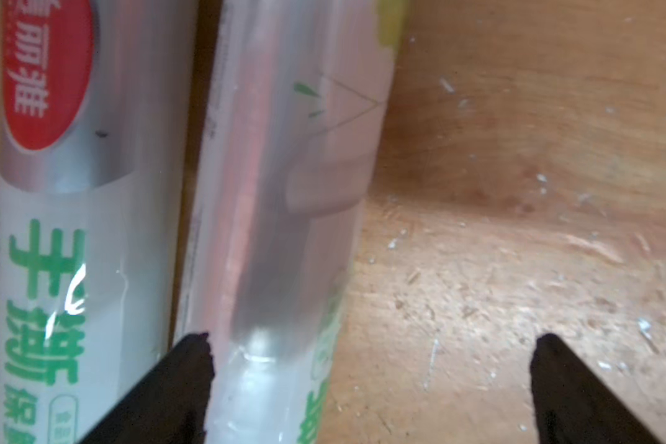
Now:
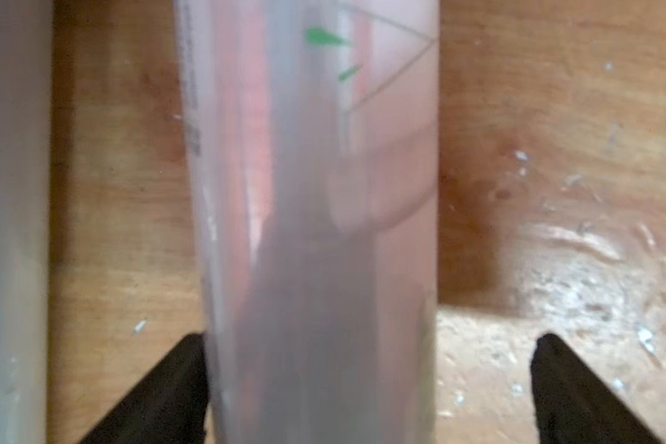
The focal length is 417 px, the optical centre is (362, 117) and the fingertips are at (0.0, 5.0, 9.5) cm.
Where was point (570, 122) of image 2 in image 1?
[580, 152]
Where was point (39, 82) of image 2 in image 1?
[182, 118]
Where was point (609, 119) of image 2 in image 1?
[611, 151]
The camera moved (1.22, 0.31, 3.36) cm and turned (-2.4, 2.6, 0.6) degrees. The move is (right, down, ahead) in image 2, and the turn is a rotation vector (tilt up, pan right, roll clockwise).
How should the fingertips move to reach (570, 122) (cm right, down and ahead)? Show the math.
Match in image 1: (580, 152)
Lens distortion: small
With the camera's turn undone = (580, 152) rotated by (2.4, -2.6, -0.6) degrees = (556, 132)
Parallax in x = 556 - 570 = -14 px
Pixels from centre = 556 - 362 = 194 px
Depth = (focal length * move right - pixels from centre * move ahead) / parallax = (417 * 1.22 - 194 * 3.36) / (-14) = (508.74 - 651.84) / (-14) = -143.1 / (-14) = 10.2 cm
Right of the camera = (x - centre x) * depth / focal length = (570 - 362) * 10.2 / 417 = 5.1 cm
Down from the camera = (y - centre y) * depth / focal length = (122 - 117) * 10.2 / 417 = 0.1 cm
From the fingertips = (right, down, depth) - fingertips = (5.1, 0.1, 10.2) - (0.0, 5.0, 9.5) = (5.1, -4.9, 0.7) cm
Between the fingers? no
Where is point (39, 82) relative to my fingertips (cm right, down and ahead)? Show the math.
Match in image 1: (182, 118)
Lens distortion: small
With the camera's turn undone = (182, 118) rotated by (2.4, -2.6, -0.6) degrees = (159, 102)
Parallax in x = 159 - 39 = 120 px
Pixels from centre = 159 - 362 = -203 px
Depth = (focal length * move right - pixels from centre * move ahead) / parallax = (417 * 1.22 - (-203) * 3.36) / 120 = (508.74 - (-682.08)) / 120 = 1190.82 / 120 = 9.9 cm
Right of the camera = (x - centre x) * depth / focal length = (39 - 362) * 9.9 / 417 = -7.7 cm
Down from the camera = (y - centre y) * depth / focal length = (82 - 117) * 9.9 / 417 = -0.8 cm
From the fingertips = (right, down, depth) - fingertips = (-7.7, -0.8, 9.9) - (0.0, 5.0, 9.5) = (-7.7, -5.8, 0.4) cm
Between the fingers? no
